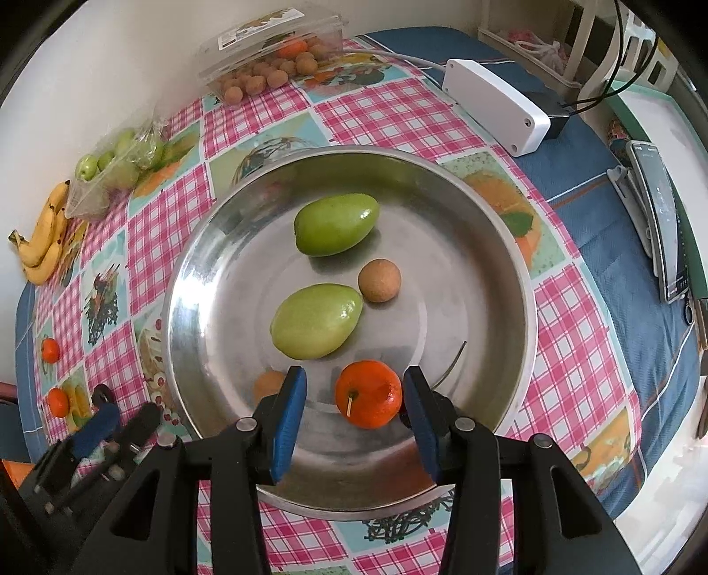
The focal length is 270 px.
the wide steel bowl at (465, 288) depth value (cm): 16
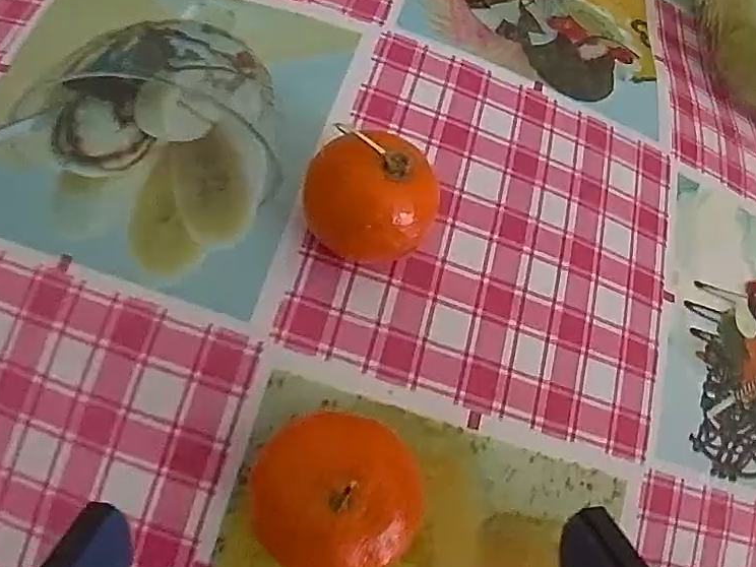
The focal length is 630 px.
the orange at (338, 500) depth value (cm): 12
